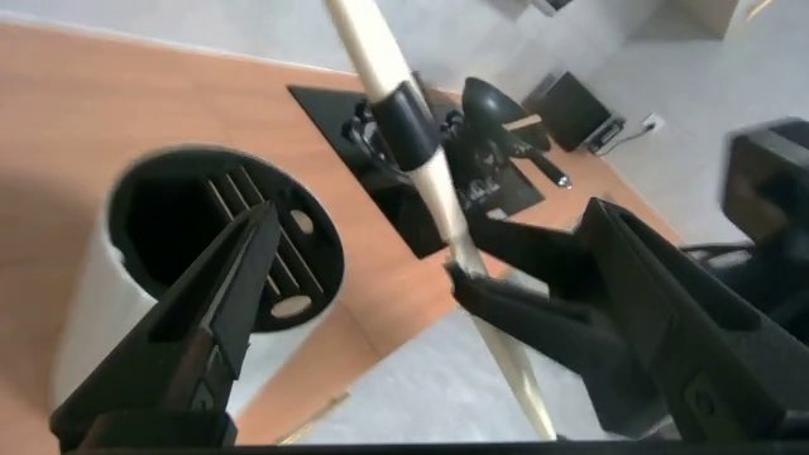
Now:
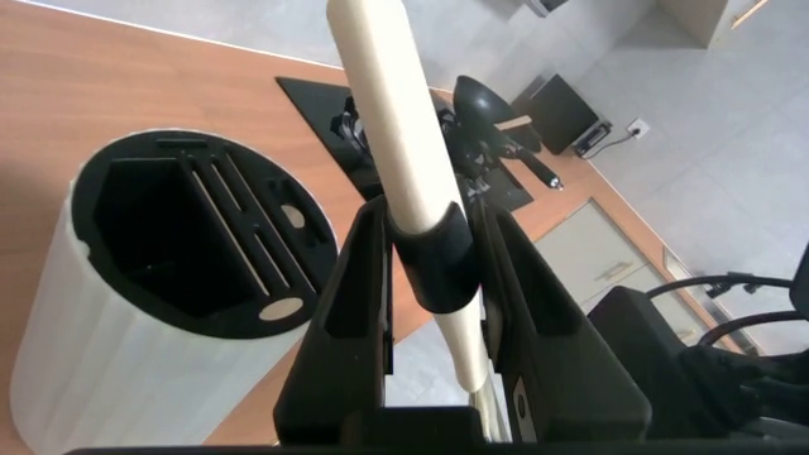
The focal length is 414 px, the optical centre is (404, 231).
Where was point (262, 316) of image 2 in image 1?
[273, 312]
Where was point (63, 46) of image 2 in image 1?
[90, 65]
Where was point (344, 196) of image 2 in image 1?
[354, 200]
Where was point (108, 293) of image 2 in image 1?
[139, 293]
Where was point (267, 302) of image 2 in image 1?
[278, 300]
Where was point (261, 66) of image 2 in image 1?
[273, 75]
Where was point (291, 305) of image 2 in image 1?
[300, 302]
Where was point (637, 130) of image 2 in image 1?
[652, 125]
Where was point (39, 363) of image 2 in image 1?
[79, 357]
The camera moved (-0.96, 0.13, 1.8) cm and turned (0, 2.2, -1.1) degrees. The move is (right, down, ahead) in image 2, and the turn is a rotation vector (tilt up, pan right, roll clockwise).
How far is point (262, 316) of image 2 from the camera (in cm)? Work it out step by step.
Same point in image 1: (273, 312)
Lens distortion: small
Corrected for the turn = (273, 312) rotated by (0, -2.2, 1.1) degrees = (254, 310)
Parallax in x = 254 - 262 = -8 px, too small to triangulate
Estimated depth ≈ 19.1 cm
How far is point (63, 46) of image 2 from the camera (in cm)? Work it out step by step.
Same point in image 1: (90, 65)
Lens distortion: small
Corrected for the turn = (90, 65) rotated by (0, -2.2, 1.1) degrees = (68, 54)
Parallax in y = 54 - 46 = 8 px, too small to triangulate
Estimated depth ≈ 47.1 cm
